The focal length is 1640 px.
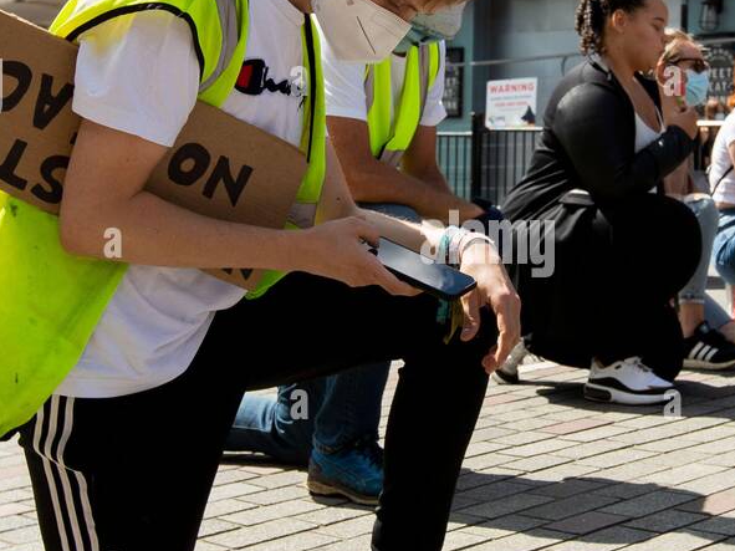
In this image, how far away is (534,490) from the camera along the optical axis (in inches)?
205

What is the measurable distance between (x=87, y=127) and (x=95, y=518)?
0.69 metres

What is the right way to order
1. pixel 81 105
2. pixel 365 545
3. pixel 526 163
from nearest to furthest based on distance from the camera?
pixel 81 105 < pixel 365 545 < pixel 526 163

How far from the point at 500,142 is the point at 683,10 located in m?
5.60

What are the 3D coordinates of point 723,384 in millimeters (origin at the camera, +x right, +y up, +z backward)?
(1597, -491, -7255)

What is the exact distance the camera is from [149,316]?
9.55ft

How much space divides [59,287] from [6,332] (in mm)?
114

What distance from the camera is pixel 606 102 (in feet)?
21.9

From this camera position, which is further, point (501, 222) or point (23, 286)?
point (501, 222)

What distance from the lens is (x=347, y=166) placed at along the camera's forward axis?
463cm

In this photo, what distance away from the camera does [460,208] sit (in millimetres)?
4922

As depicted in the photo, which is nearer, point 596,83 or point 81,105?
point 81,105

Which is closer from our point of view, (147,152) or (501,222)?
(147,152)

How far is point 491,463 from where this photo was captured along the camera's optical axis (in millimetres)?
5650

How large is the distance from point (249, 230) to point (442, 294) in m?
0.37

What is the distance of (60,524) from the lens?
2.93 meters

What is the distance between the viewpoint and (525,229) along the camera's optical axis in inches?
267

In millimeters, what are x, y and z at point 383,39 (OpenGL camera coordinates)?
(31, 440, -3062)

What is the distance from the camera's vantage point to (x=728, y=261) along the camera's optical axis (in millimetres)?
8534

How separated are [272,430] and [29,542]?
117 centimetres

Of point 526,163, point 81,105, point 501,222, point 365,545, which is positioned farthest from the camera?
point 526,163

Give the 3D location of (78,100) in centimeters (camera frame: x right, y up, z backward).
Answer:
(-47, 28, -271)

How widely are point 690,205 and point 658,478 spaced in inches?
102
